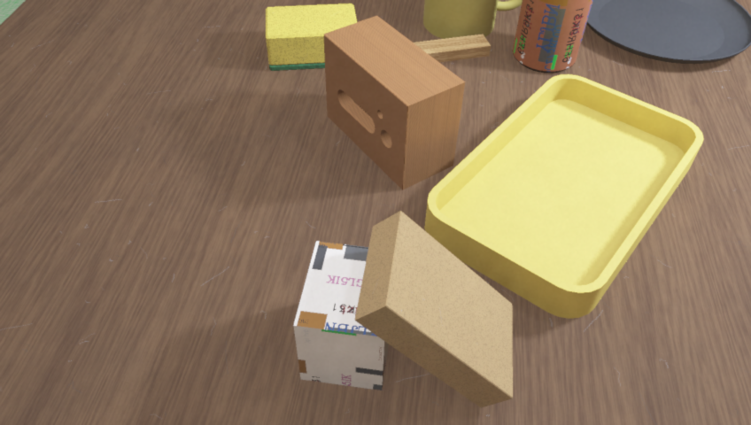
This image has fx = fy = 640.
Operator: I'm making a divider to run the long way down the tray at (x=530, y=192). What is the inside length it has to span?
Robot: roughly 224 mm
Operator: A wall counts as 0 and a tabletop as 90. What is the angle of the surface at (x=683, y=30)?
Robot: roughly 90°
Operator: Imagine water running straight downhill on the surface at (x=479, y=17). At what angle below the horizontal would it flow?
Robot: roughly 90°
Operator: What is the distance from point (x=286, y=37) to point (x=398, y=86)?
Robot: roughly 186 mm
